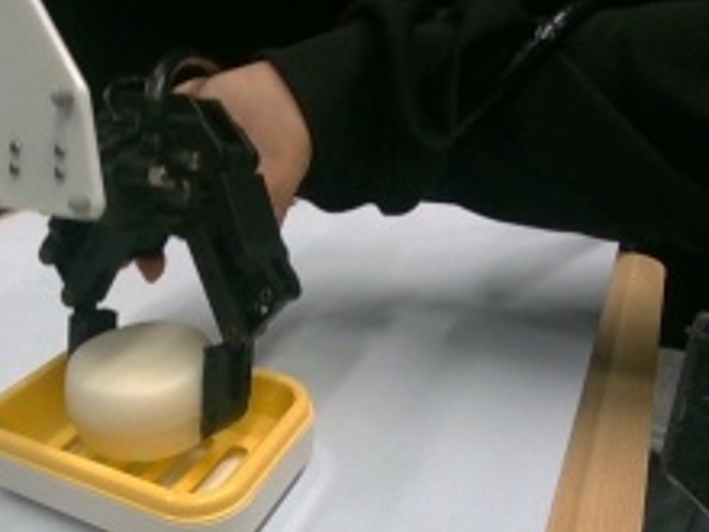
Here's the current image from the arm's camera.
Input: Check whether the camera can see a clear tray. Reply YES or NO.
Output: NO.
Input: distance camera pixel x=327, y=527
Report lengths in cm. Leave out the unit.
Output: 27.5
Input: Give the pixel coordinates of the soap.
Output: x=140, y=391
